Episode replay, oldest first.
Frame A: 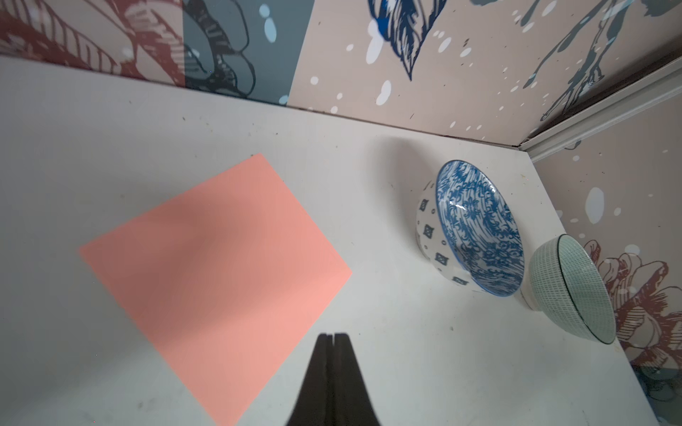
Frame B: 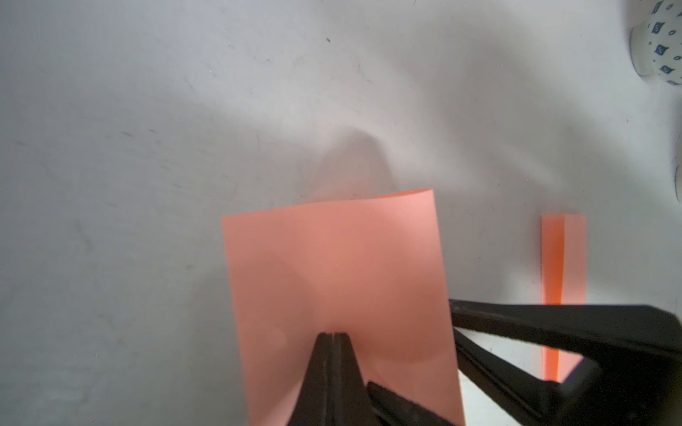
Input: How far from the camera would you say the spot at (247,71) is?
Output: Looks like 0.086 m.
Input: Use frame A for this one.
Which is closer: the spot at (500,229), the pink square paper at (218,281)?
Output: It's the pink square paper at (218,281).
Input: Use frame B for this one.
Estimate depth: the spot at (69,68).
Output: Estimated at 0.067 m.
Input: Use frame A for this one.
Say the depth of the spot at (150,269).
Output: Looks like 0.134 m.
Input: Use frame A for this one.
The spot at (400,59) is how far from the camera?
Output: It's 0.254 m away.
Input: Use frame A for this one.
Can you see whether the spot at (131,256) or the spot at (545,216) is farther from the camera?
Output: The spot at (545,216), it's more distant.
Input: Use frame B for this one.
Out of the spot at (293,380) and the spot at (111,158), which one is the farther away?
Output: The spot at (293,380), by depth.
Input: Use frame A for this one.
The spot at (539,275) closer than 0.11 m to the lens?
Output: no
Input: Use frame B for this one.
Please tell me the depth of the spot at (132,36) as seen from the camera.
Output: Approximately 0.073 m.
